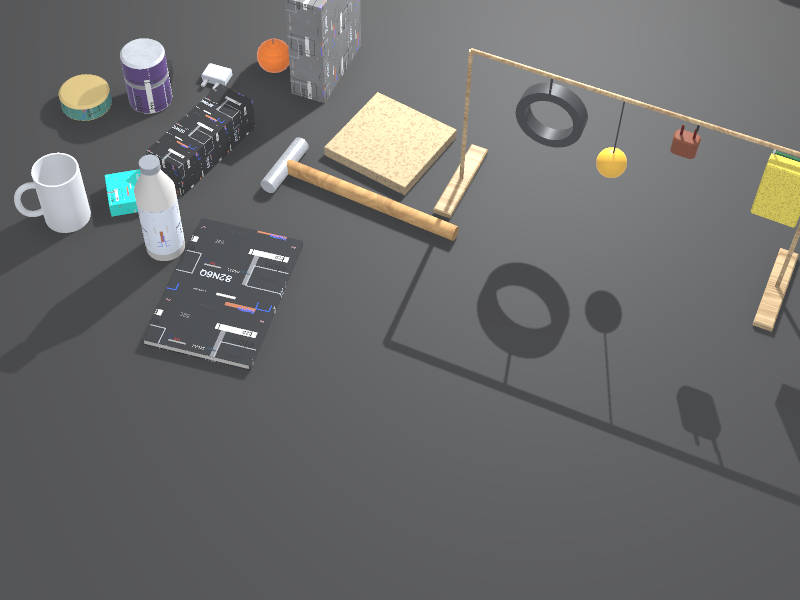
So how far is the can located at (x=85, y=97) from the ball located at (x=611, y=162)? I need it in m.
0.89 metres.
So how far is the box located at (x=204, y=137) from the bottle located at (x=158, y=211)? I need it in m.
0.21 metres.
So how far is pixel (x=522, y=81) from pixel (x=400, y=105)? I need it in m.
0.23 metres.
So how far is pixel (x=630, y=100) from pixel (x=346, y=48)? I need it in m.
0.61 metres.
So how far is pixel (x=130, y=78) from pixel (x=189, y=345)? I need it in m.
0.52 metres.
